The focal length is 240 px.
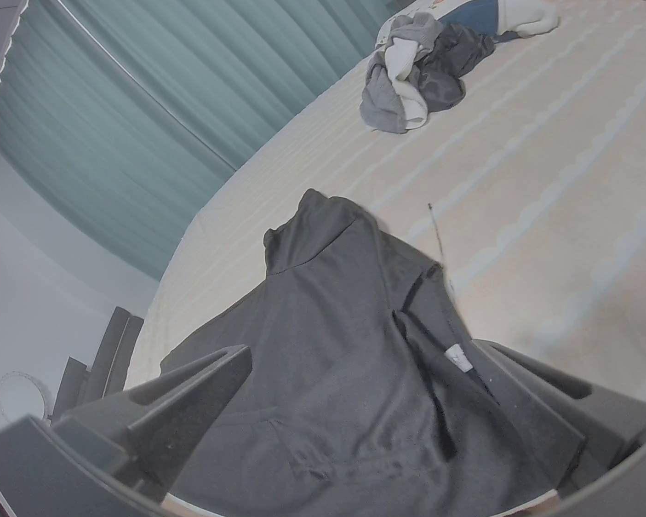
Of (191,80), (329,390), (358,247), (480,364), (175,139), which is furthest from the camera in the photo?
(175,139)

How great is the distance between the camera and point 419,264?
0.203m

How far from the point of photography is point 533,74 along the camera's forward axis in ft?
0.646

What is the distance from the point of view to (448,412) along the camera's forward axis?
0.424 ft

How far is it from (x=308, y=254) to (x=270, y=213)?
0.249 metres

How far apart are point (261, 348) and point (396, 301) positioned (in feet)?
0.625

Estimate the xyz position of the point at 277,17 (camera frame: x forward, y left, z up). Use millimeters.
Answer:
(956, 316, 1360)

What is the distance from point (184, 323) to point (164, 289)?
55.2 cm

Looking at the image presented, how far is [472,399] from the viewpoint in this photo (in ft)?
0.401

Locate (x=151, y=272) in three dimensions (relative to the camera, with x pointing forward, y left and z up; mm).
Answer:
(2302, 1837, -186)

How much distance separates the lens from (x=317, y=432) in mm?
184

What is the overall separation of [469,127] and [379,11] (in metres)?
1.526

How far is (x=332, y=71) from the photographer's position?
122.2 centimetres

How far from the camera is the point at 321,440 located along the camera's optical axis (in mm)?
178

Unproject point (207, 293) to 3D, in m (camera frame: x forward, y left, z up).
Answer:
(0.555, 0.279, -0.088)

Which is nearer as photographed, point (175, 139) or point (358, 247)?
point (358, 247)

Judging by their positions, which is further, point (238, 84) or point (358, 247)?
point (238, 84)

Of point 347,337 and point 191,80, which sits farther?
point 191,80

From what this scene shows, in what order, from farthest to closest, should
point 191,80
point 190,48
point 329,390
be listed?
1. point 191,80
2. point 190,48
3. point 329,390

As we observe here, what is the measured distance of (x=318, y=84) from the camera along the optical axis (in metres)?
1.271

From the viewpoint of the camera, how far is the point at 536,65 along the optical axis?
0.198m

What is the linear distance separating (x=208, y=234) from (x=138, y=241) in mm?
1725

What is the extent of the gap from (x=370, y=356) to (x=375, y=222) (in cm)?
14.6
